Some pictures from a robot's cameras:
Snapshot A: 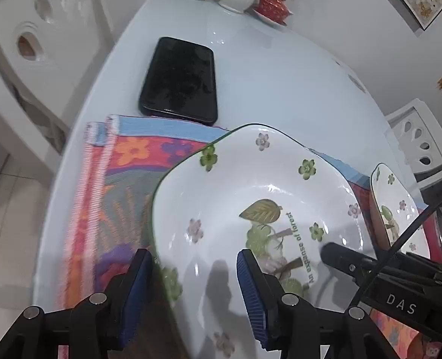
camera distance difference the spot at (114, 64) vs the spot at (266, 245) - 6 centimeters
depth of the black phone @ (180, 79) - 23 centimeters
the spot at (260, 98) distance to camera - 29 centimeters
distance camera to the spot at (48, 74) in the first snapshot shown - 20 centimeters
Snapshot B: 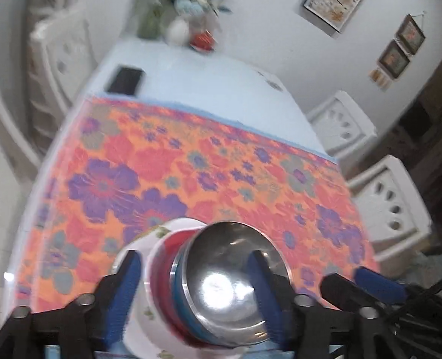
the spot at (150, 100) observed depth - 51 centimeters
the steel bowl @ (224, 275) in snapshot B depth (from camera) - 21 centimeters
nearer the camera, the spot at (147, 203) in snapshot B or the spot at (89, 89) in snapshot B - the spot at (147, 203) in snapshot B
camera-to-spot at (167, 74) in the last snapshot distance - 65 centimeters
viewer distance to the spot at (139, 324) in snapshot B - 20 centimeters
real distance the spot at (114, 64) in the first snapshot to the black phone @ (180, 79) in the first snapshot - 8 centimeters
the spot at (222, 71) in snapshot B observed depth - 84 centimeters
